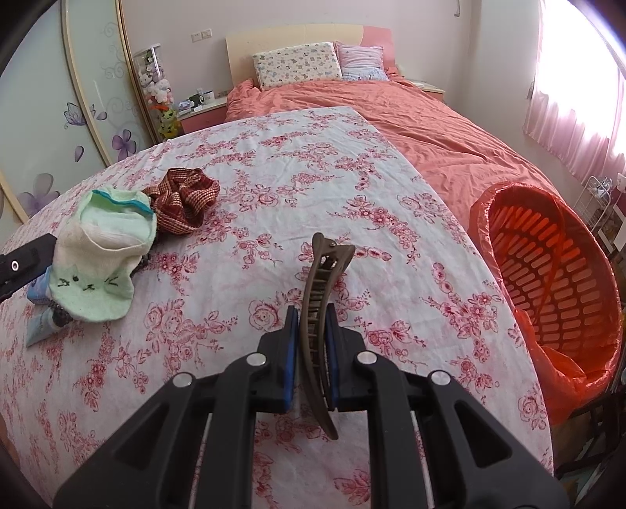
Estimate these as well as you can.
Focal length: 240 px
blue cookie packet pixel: can't see any blue cookie packet
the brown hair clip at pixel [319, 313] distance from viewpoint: 10.6 cm
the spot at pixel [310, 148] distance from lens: 25.4 cm
